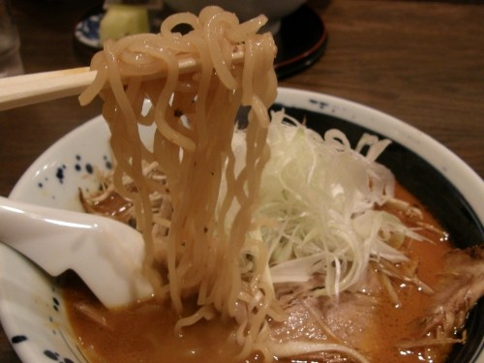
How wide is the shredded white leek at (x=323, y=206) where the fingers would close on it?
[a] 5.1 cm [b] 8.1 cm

b

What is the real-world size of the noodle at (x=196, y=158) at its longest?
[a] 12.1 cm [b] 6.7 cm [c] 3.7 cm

a

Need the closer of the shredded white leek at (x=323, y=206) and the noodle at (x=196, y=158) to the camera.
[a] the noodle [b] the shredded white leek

a

